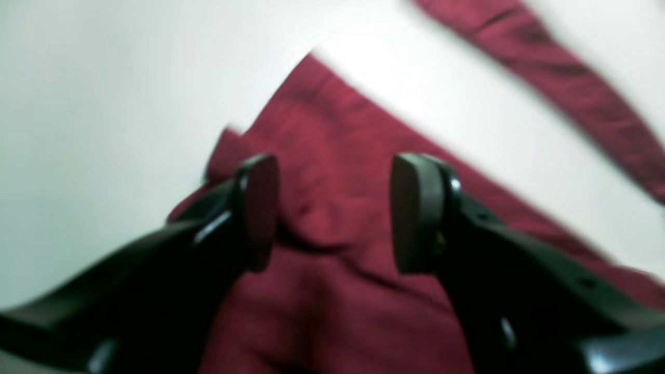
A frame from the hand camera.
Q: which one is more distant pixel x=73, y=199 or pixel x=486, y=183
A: pixel x=486, y=183
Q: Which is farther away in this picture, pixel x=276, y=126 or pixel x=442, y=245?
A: pixel x=276, y=126
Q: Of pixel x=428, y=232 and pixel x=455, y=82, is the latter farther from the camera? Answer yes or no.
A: Yes.
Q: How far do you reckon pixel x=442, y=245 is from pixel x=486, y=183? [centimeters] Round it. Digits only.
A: 16
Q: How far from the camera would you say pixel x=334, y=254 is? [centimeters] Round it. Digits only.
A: 19
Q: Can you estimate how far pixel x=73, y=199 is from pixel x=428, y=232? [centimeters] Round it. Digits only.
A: 20
